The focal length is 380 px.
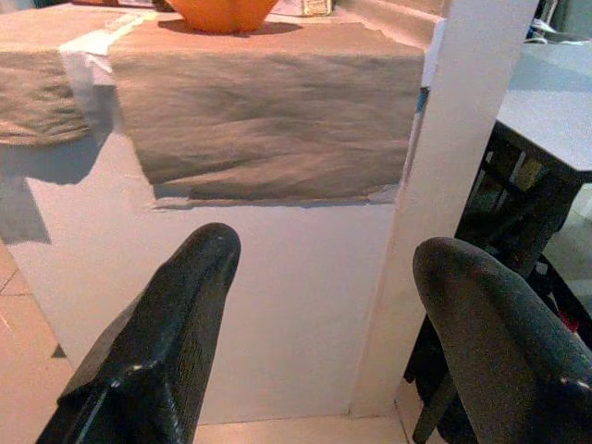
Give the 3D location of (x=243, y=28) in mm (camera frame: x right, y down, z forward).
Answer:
(-68, -239, 466)

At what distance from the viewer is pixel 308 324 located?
64.5 centimetres

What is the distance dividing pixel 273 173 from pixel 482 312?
1.306 feet

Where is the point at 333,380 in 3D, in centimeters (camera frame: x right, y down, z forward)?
(7.3, 33.3, 76.9)

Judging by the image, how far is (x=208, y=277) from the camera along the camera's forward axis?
0.078 meters

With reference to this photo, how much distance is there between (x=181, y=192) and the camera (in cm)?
46.9

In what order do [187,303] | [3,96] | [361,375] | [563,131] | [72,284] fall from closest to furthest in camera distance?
[187,303]
[3,96]
[563,131]
[72,284]
[361,375]

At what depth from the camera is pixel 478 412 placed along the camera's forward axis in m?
0.074

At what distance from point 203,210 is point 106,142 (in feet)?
0.446

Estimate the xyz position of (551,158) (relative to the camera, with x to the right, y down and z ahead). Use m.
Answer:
(0.286, -0.068, 0.418)

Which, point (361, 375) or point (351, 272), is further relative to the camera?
point (361, 375)

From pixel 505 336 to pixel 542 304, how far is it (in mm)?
10

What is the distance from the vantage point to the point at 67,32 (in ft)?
1.267

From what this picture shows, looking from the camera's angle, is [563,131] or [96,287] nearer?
[563,131]

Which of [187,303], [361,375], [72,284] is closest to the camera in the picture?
[187,303]

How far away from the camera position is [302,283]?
58.5cm

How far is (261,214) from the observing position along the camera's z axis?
0.500 meters

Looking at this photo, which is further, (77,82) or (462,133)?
(462,133)

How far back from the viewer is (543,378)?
5.8 cm

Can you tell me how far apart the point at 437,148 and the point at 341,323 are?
34.3 centimetres

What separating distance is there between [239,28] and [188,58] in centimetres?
12.5

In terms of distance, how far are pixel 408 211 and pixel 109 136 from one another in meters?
0.390

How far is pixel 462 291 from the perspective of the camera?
0.083m
